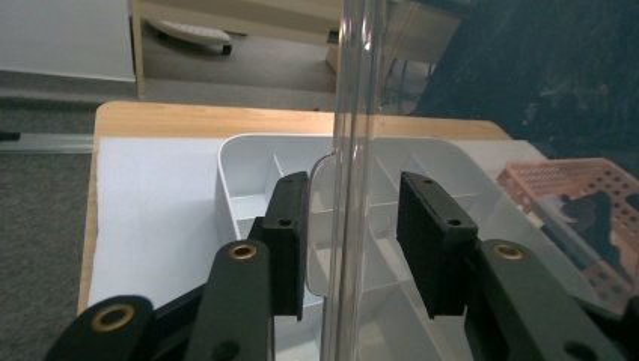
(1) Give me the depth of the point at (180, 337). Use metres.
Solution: ~0.060 metres
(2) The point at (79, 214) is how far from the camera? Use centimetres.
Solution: ~92.0 centimetres
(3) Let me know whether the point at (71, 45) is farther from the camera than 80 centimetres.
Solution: yes
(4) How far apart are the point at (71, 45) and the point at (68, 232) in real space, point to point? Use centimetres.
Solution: ~67.8 centimetres
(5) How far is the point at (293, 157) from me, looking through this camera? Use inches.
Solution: ~13.1 inches
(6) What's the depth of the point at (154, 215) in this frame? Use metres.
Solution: ~0.293 metres
